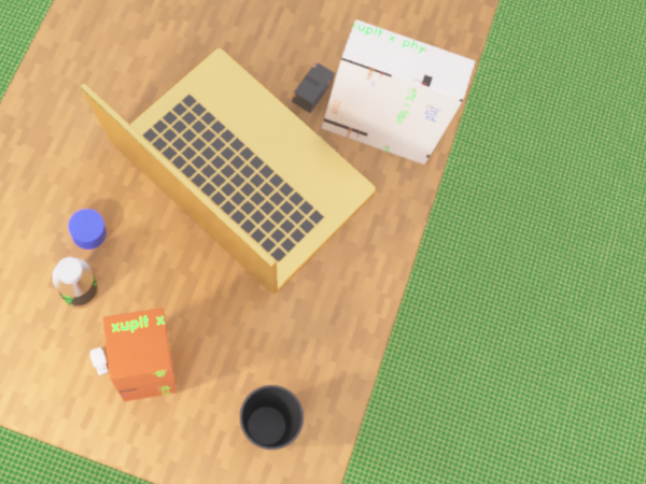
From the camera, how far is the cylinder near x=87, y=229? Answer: Relative to the camera, the cylinder near x=87, y=229 sits at a depth of 116.9 centimetres.
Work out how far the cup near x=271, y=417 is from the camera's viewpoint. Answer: The cup near x=271, y=417 is at a depth of 115.3 centimetres.
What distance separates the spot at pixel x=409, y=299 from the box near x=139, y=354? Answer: The distance of the spot at pixel x=409, y=299 from the box near x=139, y=354 is about 114.2 centimetres.
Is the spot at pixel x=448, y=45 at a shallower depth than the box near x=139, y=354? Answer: No.
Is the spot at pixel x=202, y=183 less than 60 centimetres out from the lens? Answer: No.
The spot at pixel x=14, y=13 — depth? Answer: The spot at pixel x=14, y=13 is at a depth of 214.7 centimetres.
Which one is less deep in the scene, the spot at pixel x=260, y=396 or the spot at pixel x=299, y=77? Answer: Measured from the camera, the closer of the spot at pixel x=260, y=396 and the spot at pixel x=299, y=77 is the spot at pixel x=260, y=396.
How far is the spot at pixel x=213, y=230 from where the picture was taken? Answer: The estimated depth of the spot at pixel x=213, y=230 from the camera is 115.0 centimetres.
